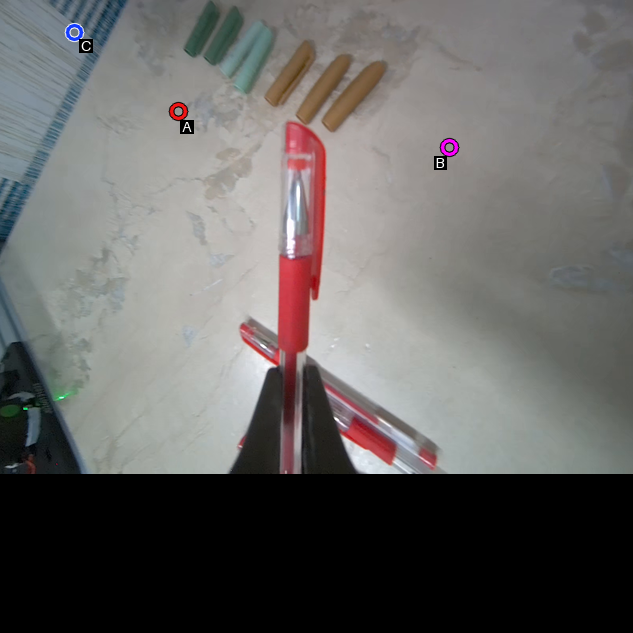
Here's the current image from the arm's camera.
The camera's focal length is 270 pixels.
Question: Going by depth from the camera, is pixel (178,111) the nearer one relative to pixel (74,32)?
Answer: yes

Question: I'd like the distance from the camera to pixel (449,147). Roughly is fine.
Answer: 192 mm

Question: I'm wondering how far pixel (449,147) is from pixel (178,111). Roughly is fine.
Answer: 275 mm

